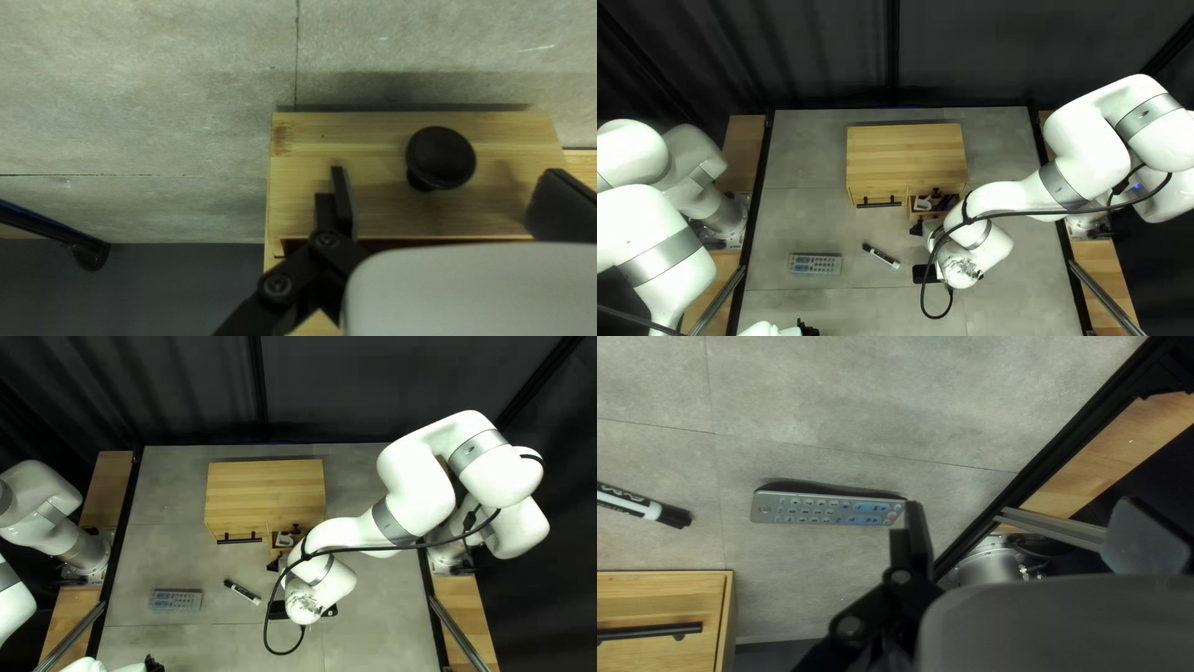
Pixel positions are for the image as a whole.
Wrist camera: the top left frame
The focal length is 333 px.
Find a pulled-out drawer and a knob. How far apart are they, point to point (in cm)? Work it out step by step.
Pulled-out drawer: pixel (374, 137), depth ≈ 17.6 cm
Knob: pixel (443, 156), depth ≈ 15.9 cm
Offset across the image ≈ 3.1 cm
Depth offset = 17.6 − 15.9 = 1.7 cm
Total distance = √(offset across the image² + depth offset²) = √(3.1² + 1.7²) = 3.5 cm
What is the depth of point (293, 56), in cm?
15.7
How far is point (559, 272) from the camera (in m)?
0.073
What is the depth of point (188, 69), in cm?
16.7
